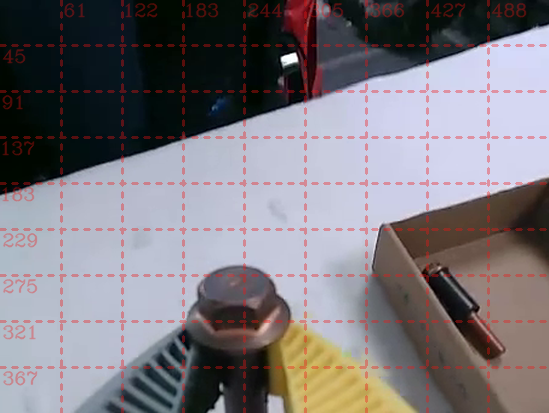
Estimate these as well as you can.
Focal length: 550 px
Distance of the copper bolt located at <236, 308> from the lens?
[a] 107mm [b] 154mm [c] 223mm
a
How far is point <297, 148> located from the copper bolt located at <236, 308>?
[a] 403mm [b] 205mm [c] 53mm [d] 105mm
a
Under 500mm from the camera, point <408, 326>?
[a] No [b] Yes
b
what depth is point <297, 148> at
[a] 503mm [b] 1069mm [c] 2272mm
a
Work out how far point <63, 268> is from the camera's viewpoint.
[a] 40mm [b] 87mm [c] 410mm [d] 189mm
c
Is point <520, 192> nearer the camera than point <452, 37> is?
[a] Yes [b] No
a
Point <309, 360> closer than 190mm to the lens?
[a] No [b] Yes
b
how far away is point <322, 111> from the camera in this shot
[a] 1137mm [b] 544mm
b
